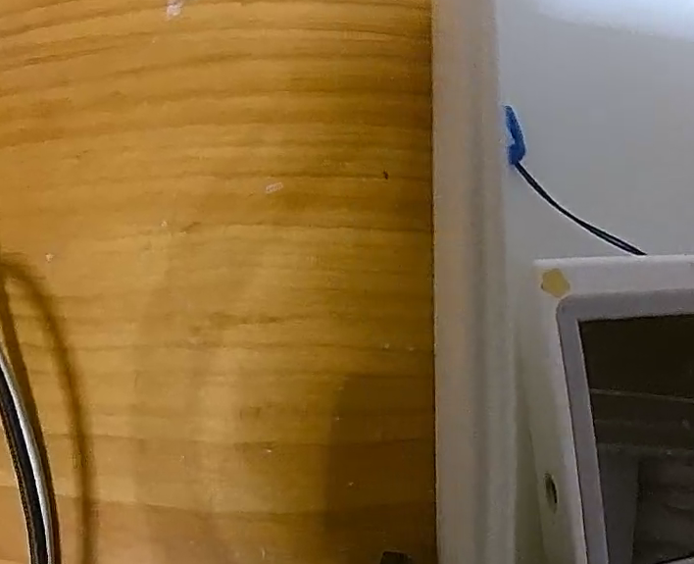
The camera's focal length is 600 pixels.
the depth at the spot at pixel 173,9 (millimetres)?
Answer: Roughly 359 mm
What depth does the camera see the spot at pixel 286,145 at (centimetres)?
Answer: Roughly 32.6 cm
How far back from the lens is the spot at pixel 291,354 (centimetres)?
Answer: Roughly 29.4 cm
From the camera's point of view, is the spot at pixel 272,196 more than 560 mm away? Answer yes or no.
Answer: No
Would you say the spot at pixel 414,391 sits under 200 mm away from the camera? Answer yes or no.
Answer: No
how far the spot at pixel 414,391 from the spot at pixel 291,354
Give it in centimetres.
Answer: Roughly 6.3 cm
